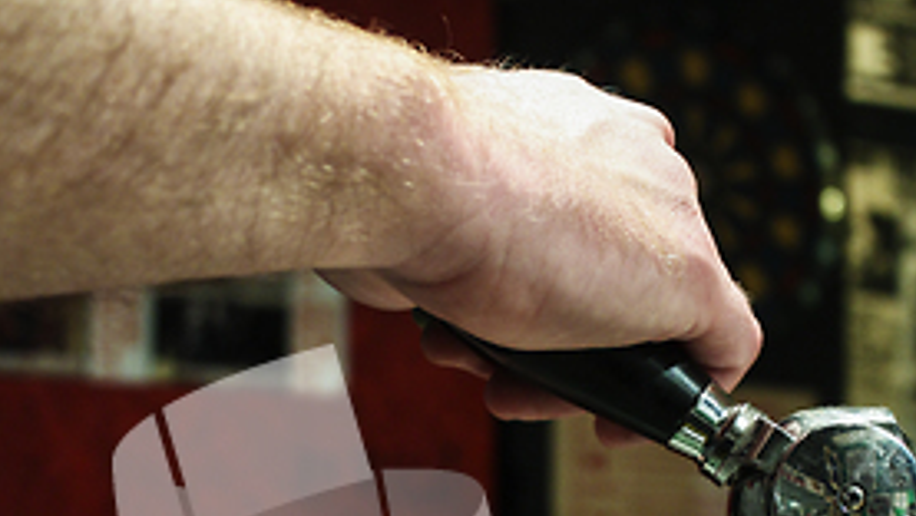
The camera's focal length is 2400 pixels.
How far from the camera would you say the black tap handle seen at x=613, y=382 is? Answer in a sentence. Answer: In this image, the depth of the black tap handle seen at x=613, y=382 is roughly 56.9 cm.
